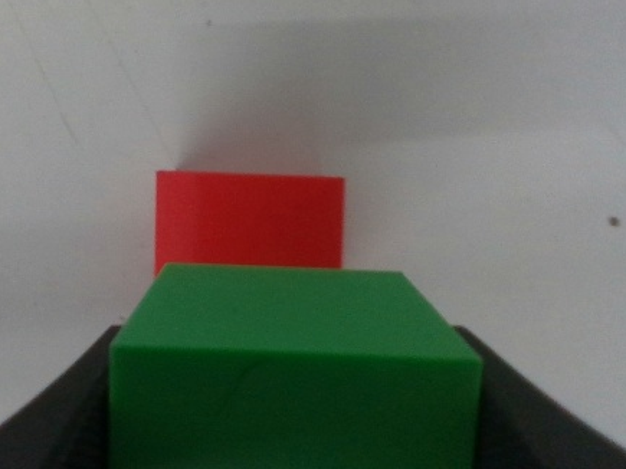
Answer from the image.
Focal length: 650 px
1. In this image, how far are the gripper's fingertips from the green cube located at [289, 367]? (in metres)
About 0.03 m from the green cube located at [289, 367].
